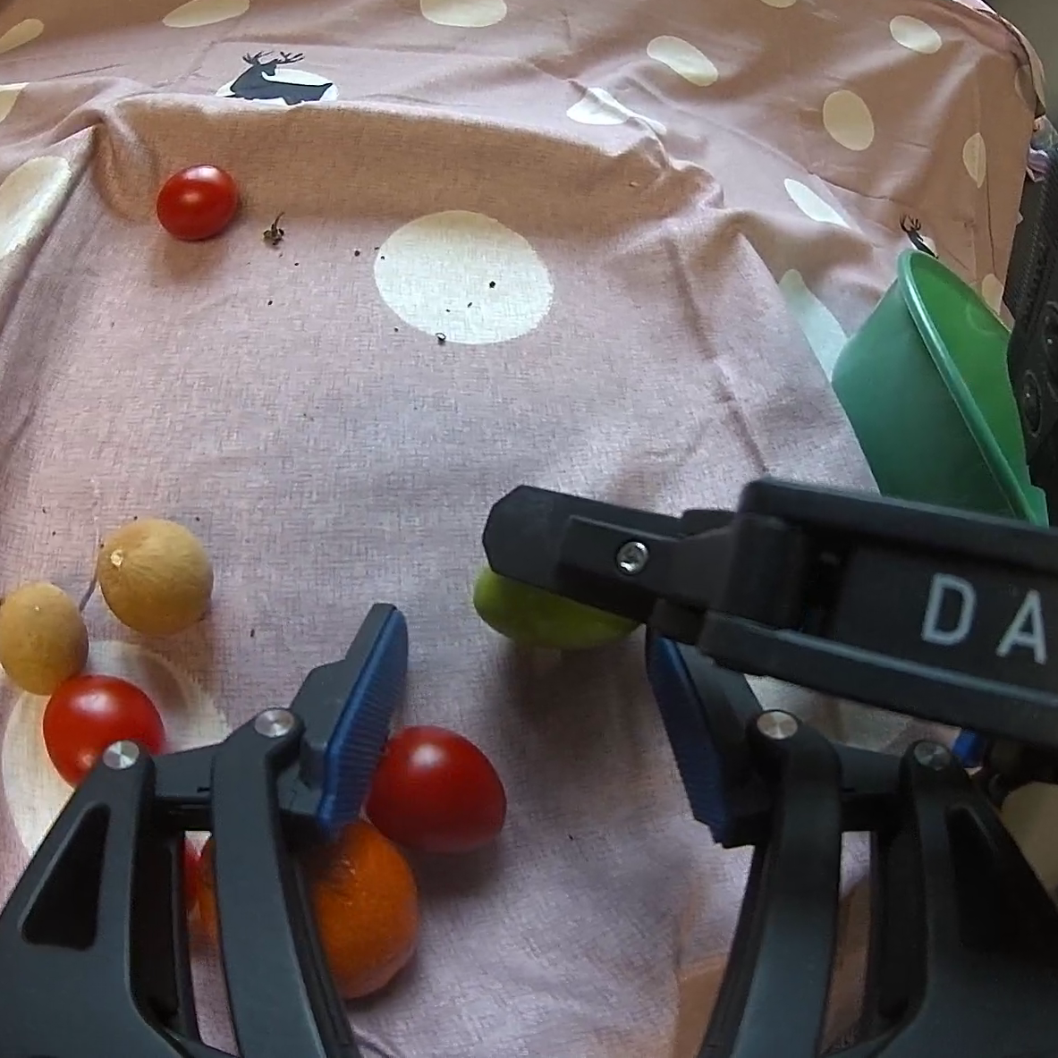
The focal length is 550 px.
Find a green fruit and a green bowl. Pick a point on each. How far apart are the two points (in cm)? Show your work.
Green fruit: pixel (533, 615), depth ≈ 10.9 cm
Green bowl: pixel (921, 381), depth ≈ 14.7 cm
Difference across the image ≈ 14.3 cm
Depth difference = 14.7 - 10.9 = 3.8 cm
Distance = √(difference across the image² + depth difference²) = √(14.3² + 3.8²) = 14.8 cm
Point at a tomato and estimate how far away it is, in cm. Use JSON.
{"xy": [439, 797], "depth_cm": 9.0}
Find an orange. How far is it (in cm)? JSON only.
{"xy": [359, 878], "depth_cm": 7.0}
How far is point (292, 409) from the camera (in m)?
0.143
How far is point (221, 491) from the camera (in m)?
0.125
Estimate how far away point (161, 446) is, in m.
0.123
